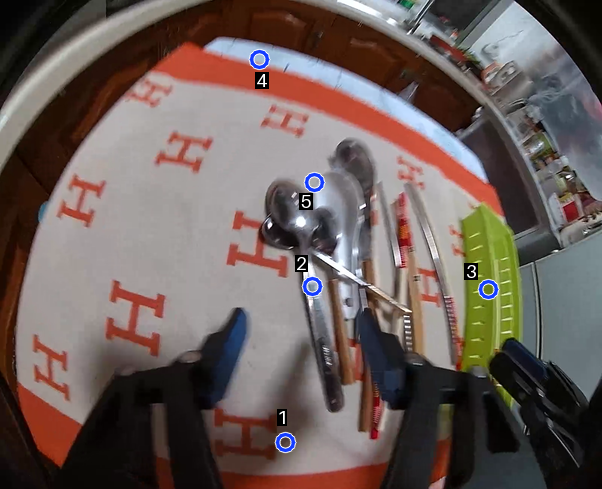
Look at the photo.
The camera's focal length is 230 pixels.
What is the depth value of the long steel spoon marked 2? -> That's 0.180 meters.
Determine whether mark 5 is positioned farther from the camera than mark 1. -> yep
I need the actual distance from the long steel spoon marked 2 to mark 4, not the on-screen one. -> approx 0.366 meters
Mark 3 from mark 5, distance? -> Around 0.244 meters.
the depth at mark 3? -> Roughly 0.211 meters from the viewpoint.
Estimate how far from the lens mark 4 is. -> It's about 0.274 meters away.
